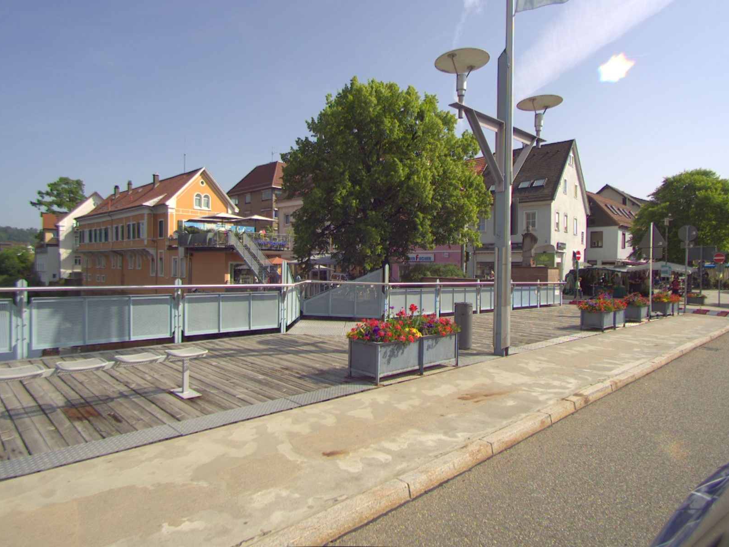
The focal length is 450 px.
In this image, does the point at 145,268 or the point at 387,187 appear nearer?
the point at 387,187

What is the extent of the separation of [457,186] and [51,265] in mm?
78916

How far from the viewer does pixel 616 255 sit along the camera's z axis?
47.7m

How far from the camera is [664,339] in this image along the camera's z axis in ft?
32.4

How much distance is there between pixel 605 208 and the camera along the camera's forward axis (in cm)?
4826

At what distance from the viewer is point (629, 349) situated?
856 cm

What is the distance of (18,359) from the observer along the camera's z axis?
20.1 ft

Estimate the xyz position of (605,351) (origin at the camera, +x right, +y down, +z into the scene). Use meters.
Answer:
(4.24, 1.32, 8.22)

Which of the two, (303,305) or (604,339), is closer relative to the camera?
(604,339)

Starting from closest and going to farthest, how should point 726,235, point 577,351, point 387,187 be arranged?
point 577,351 → point 387,187 → point 726,235

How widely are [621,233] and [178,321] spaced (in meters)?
49.4

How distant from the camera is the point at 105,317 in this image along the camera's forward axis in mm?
6994

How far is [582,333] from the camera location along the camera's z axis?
10462 mm

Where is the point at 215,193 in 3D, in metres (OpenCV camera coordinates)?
(-16.39, -8.42, 48.82)

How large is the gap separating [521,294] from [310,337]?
10.9 meters

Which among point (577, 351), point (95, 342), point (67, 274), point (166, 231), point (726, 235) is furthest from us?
point (67, 274)

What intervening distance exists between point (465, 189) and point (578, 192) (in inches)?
836

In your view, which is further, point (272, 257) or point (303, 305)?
point (272, 257)

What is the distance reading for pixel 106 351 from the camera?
22.4 feet

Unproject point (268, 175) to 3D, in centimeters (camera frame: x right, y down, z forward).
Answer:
(-1589, -1548, 7342)

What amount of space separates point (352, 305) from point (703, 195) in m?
34.7

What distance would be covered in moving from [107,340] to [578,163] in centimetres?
4461

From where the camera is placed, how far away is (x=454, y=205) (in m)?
27.2
